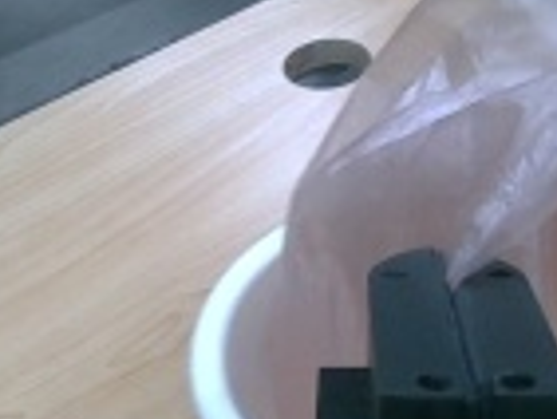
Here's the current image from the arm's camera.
[request] For this photo, is the point at [175, 77] or the point at [266, 373] closer to the camera? Tell me briefly.
[reply] The point at [266, 373], I think.
[request] For this photo, is the point at [444, 361] or the point at [163, 128] closer to the camera? Tell me briefly.
[reply] The point at [444, 361], I think.
[request] For this photo, is the point at [148, 290] or the point at [203, 116] closer to the camera? Tell me briefly.
[reply] The point at [148, 290], I think.
[request] Are the camera and the point at [393, 330] more than 40 millimeters apart?
[reply] Yes.
